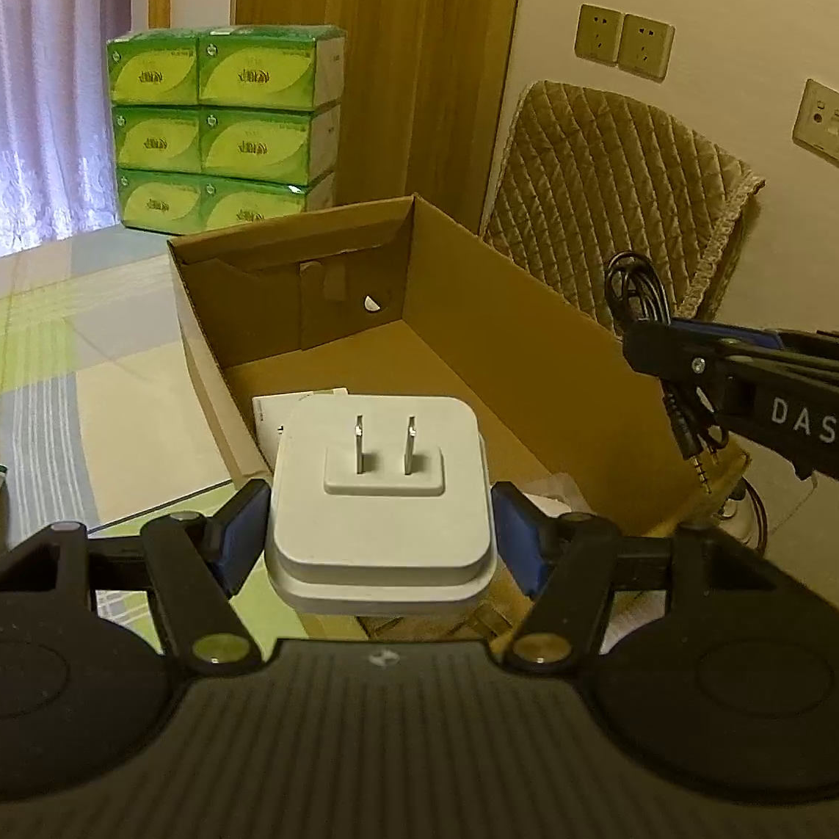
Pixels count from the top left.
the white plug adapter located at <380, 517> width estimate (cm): 5.5
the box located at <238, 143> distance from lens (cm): 54.1
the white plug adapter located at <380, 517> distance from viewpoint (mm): 130
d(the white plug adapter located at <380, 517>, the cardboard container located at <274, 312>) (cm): 33.3
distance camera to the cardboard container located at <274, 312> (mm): 441
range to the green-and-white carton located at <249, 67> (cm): 48.8
